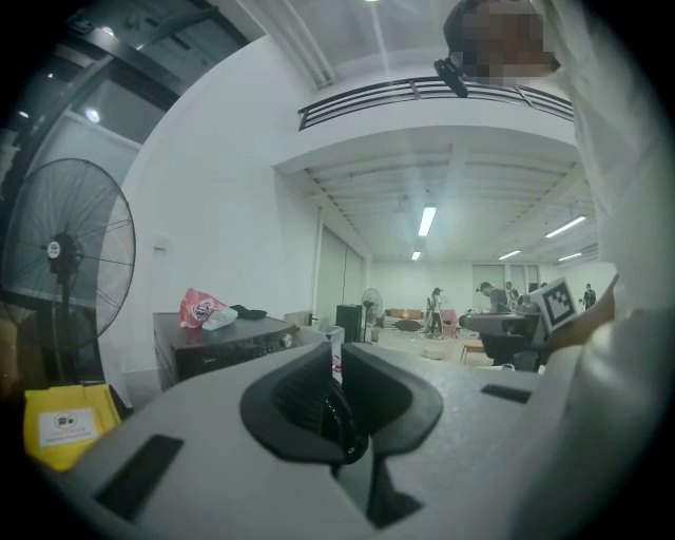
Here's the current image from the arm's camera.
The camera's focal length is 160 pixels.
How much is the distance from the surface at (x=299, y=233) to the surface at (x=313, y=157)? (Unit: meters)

1.03

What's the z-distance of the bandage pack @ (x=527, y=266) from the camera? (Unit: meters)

bandage pack not found

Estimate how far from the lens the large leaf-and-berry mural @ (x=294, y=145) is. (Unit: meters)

not in frame

